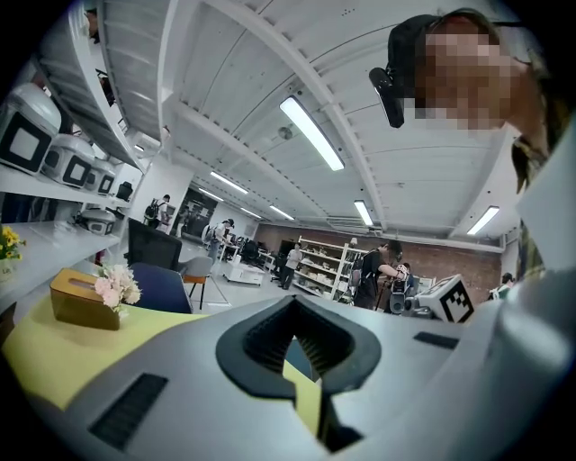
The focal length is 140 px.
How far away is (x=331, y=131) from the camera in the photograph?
169.2cm

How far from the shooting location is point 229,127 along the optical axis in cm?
211.9

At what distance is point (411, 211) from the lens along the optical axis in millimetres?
2688

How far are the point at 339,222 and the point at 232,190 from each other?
4.090 meters

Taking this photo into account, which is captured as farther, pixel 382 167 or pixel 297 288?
pixel 297 288

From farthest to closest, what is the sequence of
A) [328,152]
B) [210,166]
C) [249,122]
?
[210,166]
[249,122]
[328,152]

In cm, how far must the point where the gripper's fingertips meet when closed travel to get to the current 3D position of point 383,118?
210.0

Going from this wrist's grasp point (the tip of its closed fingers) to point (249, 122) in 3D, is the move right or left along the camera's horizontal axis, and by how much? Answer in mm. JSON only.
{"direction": "left", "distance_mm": 701}

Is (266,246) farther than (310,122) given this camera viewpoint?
Yes

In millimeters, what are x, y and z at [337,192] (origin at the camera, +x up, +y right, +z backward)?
(934, 1205, -3272)

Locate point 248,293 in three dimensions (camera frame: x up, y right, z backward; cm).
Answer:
(-146.1, -93.0, -282.6)

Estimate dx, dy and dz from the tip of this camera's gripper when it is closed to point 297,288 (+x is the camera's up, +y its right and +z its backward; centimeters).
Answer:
(-211.6, 25.6, -461.1)

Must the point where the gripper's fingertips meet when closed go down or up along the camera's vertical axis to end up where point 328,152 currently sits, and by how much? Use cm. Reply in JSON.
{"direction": "up", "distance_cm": 109.6}

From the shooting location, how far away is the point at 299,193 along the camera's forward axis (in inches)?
150.99

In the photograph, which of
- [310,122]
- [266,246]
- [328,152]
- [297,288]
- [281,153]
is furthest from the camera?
[266,246]

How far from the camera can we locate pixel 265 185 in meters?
4.143

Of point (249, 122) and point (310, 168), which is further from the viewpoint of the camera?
point (310, 168)

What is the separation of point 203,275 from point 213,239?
1812 mm

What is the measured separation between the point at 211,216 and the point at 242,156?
316.3 centimetres

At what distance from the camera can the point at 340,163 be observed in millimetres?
1795

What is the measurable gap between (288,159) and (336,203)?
6.528 feet

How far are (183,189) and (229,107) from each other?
378.7 cm

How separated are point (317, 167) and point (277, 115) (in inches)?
51.12

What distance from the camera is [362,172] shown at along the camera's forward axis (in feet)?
6.584

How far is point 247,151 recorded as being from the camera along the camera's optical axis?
8.575 ft

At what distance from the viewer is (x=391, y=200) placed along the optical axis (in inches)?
105.32

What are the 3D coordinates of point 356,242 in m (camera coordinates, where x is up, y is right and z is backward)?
(-0.436, 2.149, -4.126)
